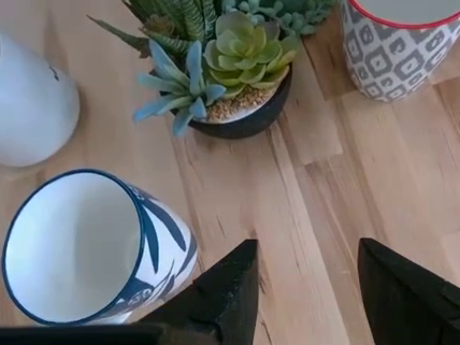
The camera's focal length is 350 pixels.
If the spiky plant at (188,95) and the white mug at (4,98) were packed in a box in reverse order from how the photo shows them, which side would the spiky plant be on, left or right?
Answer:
Left
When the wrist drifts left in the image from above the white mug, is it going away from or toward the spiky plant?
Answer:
Away from
